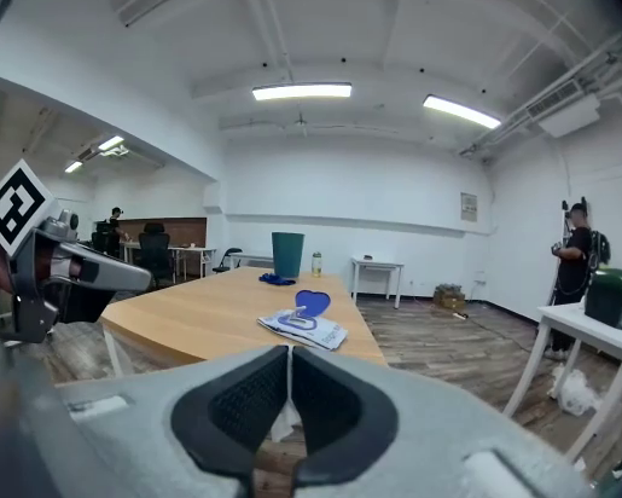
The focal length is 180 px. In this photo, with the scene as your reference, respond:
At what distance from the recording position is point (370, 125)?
2825 millimetres

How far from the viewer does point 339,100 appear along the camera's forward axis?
2490mm

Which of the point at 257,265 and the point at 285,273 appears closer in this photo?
the point at 285,273

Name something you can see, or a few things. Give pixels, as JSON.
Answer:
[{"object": "wet wipe", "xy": [280, 417]}]

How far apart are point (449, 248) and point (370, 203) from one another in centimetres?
183.3

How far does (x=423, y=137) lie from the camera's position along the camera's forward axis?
2.772m

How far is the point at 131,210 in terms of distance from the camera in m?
3.457

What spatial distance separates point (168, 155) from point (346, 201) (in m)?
2.955

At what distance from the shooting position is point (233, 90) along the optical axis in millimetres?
2062

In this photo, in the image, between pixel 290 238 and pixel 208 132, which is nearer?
pixel 290 238

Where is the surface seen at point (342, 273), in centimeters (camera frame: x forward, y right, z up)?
(332.9, 58.1, -45.3)

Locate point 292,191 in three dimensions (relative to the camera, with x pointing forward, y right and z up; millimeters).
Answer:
(3298, -326, 1069)

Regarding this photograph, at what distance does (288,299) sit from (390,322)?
6.775ft

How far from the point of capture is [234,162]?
11.001ft

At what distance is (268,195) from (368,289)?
257.2 cm

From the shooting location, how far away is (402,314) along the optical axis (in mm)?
2522

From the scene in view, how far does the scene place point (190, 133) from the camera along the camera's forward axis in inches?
88.59

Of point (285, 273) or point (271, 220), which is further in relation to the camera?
point (271, 220)
